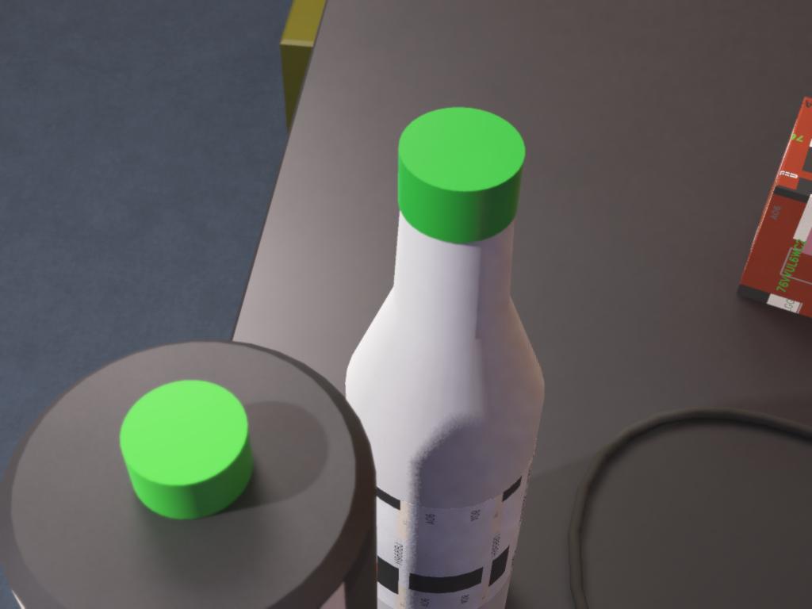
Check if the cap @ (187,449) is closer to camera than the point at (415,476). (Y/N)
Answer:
Y.
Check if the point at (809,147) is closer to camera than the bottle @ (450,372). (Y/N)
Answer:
N.
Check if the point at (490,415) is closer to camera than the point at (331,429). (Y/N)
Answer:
N.
